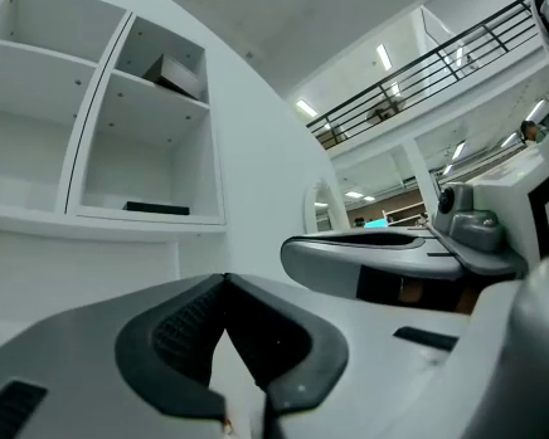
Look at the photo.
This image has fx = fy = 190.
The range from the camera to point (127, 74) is 27 cm.
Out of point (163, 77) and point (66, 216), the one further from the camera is point (163, 77).
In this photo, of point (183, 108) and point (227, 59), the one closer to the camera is point (183, 108).
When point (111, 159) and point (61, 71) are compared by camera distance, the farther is point (111, 159).
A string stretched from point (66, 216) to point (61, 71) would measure 38 cm.
